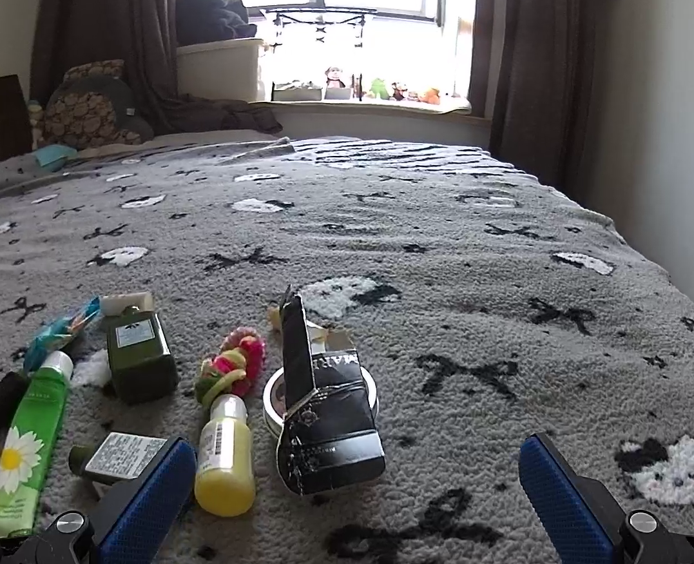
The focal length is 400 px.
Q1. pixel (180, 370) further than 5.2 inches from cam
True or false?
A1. True

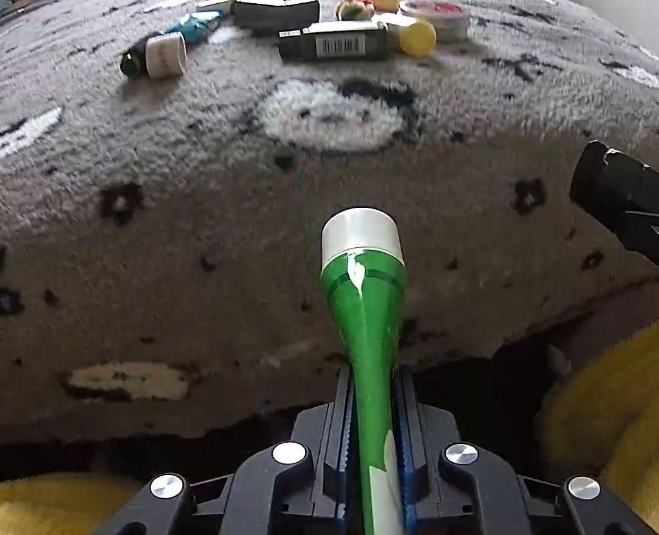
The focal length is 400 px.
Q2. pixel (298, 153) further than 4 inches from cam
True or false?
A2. True

